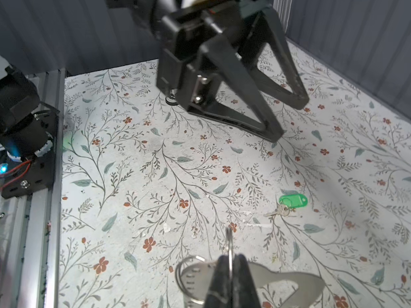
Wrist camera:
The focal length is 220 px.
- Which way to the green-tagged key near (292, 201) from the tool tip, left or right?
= right
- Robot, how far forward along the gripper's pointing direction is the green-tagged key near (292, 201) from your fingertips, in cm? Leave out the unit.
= 22.5
